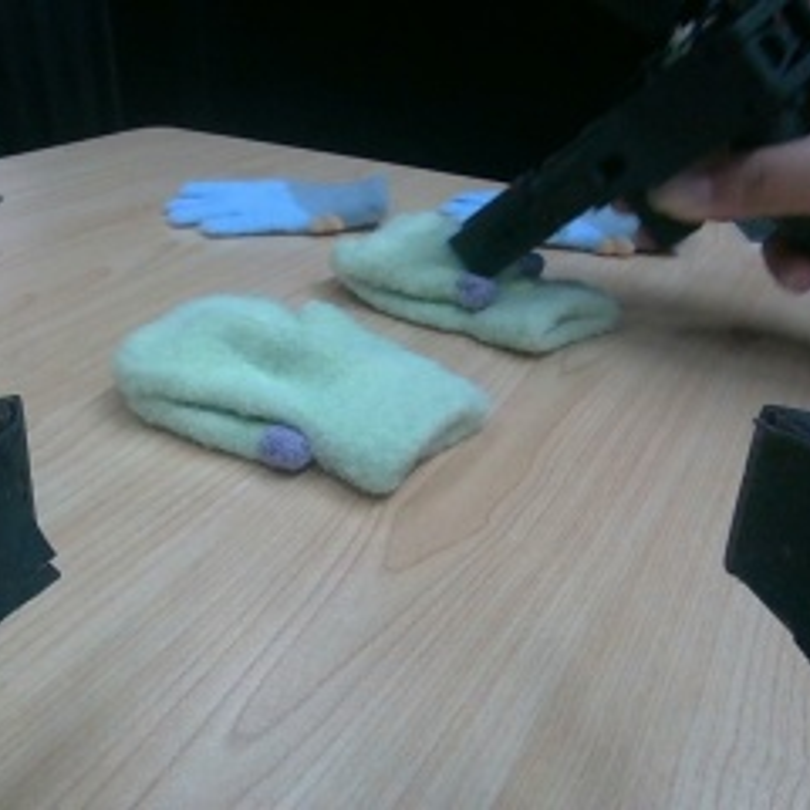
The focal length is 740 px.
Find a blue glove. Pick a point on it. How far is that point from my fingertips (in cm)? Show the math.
Where the fingertips would meet: pixel (376, 454), depth ~ 11.4 cm
Blue glove: pixel (231, 207), depth ~ 42.9 cm
Ahead = object depth - fingertip depth = 42.9 - 11.4 = 31.5 cm
Right of the fingertips ~ -5.8 cm
Down from the fingertips ~ -12.4 cm
Distance = sqrt(ahead**2 + right**2 + down**2) = sqrt(31.5**2 + (-5.8)**2 + (-12.4)**2) = 34.3 cm
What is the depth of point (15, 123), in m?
1.59
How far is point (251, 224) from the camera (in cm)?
40.9
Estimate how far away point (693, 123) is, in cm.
23.1
